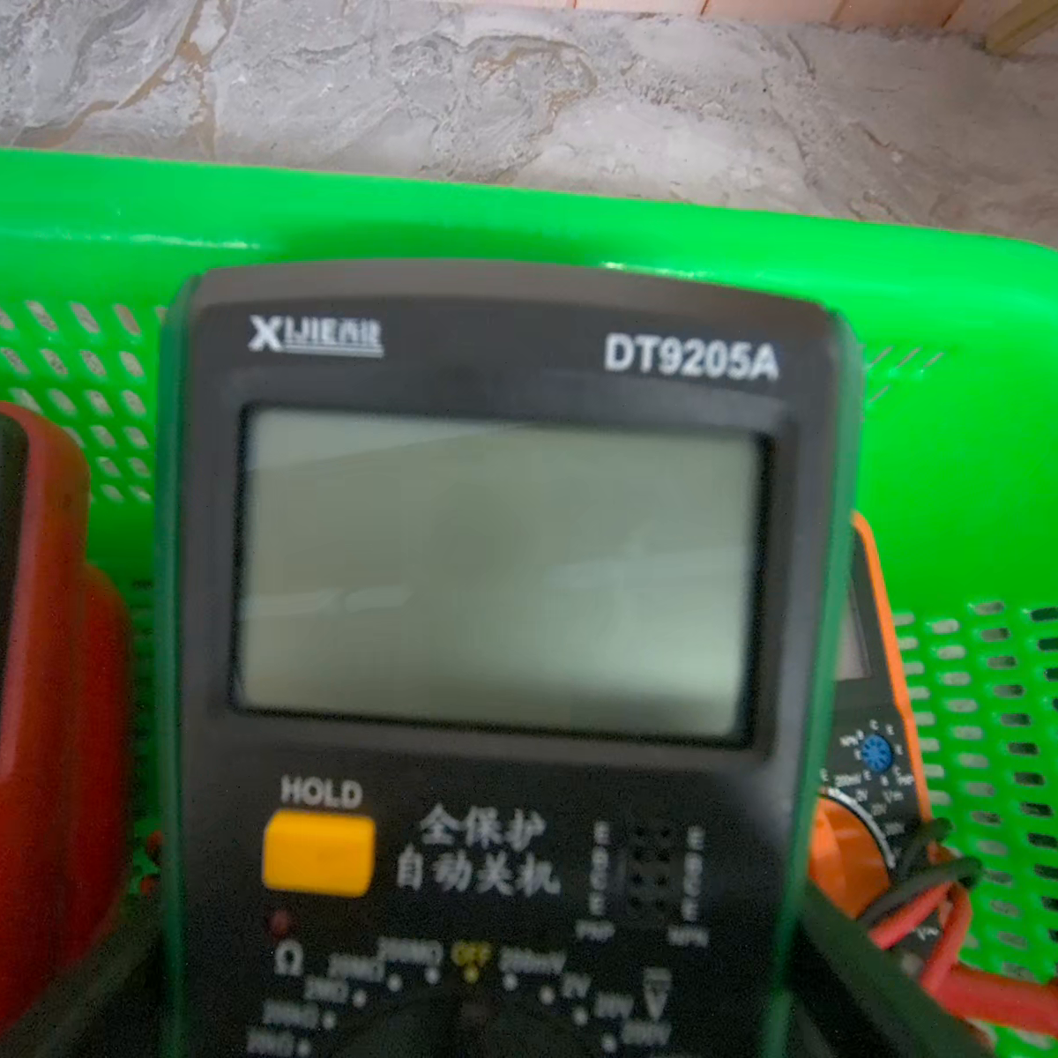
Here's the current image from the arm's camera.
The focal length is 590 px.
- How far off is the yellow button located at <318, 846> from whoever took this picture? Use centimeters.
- 6.2 centimeters
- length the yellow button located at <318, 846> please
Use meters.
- 0.012 meters
